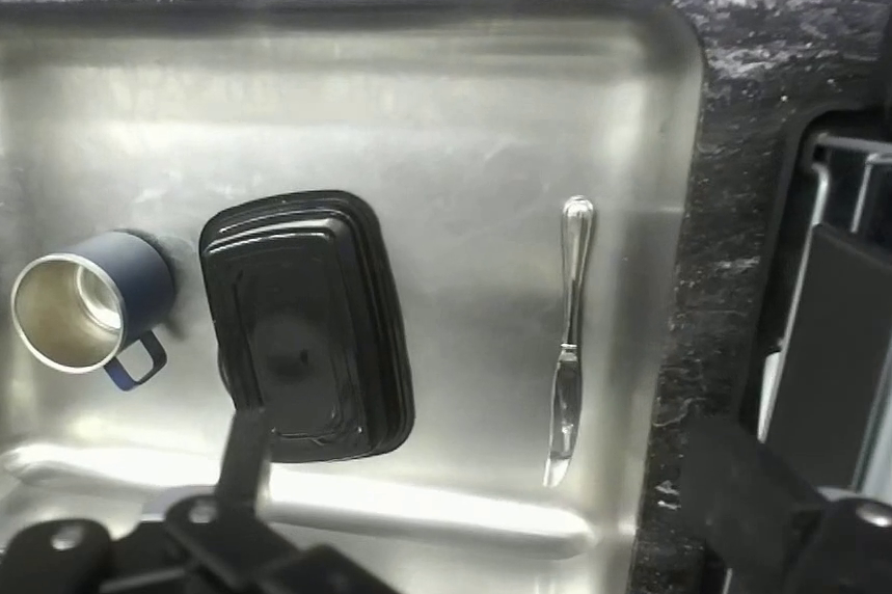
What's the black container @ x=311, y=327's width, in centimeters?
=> Around 14.4 cm.
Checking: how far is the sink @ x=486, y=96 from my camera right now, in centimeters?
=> Around 53.5 cm.
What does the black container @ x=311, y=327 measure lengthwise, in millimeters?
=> Around 215 mm.
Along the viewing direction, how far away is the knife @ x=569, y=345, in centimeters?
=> Around 57.6 cm.
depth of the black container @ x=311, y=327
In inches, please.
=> Around 22.8 in.
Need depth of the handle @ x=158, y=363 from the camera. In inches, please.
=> Around 24.5 in.
